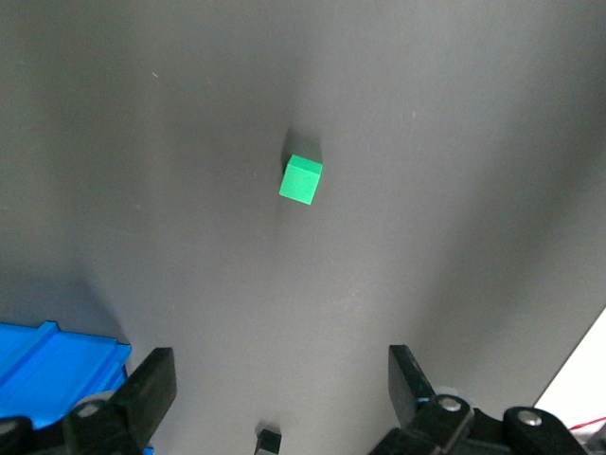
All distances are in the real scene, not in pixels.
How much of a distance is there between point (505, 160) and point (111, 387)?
1.967 feet

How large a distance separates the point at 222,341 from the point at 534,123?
480mm

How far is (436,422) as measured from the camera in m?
0.10

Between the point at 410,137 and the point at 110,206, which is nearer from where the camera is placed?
the point at 410,137

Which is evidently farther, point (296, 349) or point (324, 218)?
point (296, 349)

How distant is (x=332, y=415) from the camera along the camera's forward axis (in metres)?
0.60

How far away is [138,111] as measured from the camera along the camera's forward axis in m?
0.40

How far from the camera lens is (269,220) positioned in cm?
44.0

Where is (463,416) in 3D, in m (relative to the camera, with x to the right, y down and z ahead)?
(0.043, 0.050, 0.099)

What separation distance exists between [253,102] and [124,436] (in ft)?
1.12

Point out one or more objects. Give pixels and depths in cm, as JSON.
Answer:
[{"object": "green cube", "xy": [301, 179], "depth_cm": 37.7}, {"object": "black cube", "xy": [268, 441], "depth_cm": 62.1}]

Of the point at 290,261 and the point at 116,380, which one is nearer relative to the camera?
the point at 290,261

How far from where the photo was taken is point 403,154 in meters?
0.38

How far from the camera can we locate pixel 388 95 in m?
0.36

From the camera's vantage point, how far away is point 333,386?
1.849ft

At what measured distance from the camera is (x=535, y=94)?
1.123ft

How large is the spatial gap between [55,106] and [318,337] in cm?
43.0

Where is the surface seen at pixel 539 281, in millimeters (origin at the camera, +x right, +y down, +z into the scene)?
(279, 59, 436)
